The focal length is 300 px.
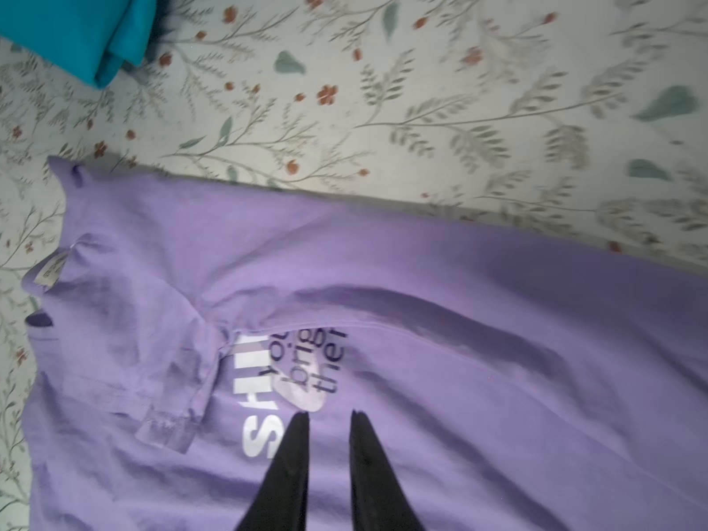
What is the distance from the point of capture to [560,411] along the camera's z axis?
7.48 inches

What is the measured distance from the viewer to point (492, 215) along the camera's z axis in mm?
206

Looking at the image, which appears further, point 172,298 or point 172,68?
point 172,68

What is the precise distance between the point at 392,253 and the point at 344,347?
0.072 meters

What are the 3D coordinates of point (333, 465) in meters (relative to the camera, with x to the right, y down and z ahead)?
(-0.015, 0.132, 0.211)

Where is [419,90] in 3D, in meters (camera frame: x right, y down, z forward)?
(0.047, -0.121, 0.221)

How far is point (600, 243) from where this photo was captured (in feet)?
0.635

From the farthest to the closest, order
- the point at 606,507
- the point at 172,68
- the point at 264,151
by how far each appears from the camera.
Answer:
the point at 172,68 → the point at 264,151 → the point at 606,507

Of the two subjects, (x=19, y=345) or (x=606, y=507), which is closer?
(x=606, y=507)

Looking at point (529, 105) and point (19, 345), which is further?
point (19, 345)

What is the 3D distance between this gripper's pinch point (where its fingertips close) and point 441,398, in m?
0.129

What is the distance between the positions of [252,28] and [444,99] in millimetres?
179

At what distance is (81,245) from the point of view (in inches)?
9.88

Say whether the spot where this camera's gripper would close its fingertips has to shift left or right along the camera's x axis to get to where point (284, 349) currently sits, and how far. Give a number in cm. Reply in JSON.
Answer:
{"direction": "left", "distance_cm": 4.5}

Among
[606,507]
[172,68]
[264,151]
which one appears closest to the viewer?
[606,507]

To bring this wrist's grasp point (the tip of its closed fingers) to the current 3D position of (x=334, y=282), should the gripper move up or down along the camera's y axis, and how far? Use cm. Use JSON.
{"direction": "up", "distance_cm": 3.7}

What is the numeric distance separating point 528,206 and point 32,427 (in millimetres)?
462

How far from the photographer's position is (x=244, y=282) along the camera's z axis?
0.733 feet

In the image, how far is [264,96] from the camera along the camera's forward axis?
0.245 m

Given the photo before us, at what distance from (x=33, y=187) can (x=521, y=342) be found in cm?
47.1

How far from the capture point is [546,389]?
192 mm

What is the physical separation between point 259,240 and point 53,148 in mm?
263

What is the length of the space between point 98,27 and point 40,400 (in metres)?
0.320

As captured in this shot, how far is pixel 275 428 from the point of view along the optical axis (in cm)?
22.1

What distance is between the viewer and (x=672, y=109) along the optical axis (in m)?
0.192

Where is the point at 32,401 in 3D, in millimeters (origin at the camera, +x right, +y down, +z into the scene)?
(-311, 124, 267)

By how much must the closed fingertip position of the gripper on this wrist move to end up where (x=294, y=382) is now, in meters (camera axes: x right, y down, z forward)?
(-0.037, 0.033, 0.126)
